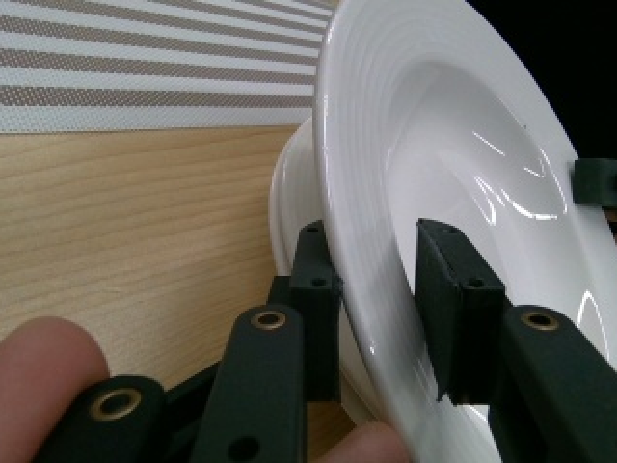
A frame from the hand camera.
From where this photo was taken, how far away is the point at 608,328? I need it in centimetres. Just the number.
19.7
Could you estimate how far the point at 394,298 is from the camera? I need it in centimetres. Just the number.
8.9
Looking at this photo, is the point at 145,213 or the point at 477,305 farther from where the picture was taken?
point at 145,213
